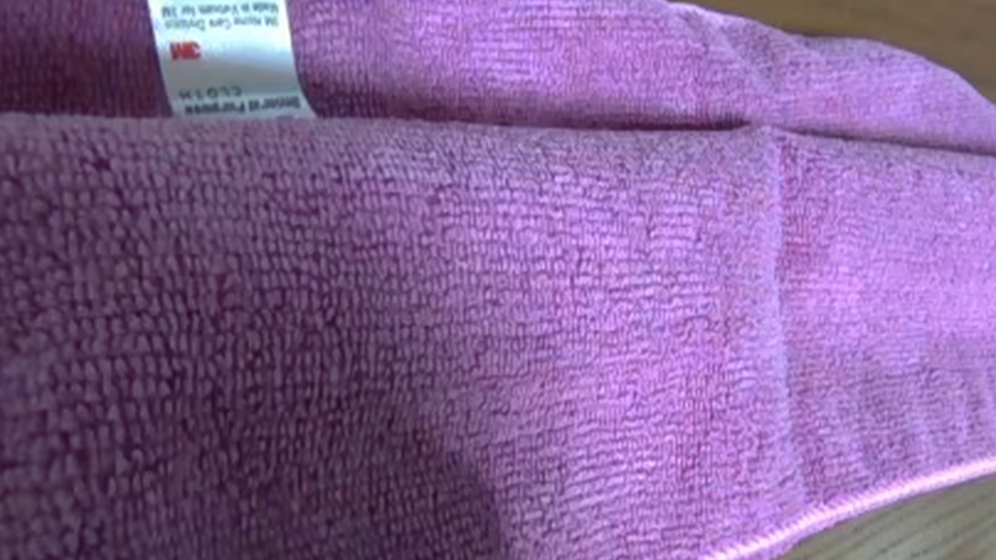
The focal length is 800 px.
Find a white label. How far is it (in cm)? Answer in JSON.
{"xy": [215, 1], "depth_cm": 11.4}
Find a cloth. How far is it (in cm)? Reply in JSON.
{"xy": [336, 393], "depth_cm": 9.4}
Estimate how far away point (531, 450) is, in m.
0.112
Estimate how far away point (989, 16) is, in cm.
28.5
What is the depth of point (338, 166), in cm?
9.5
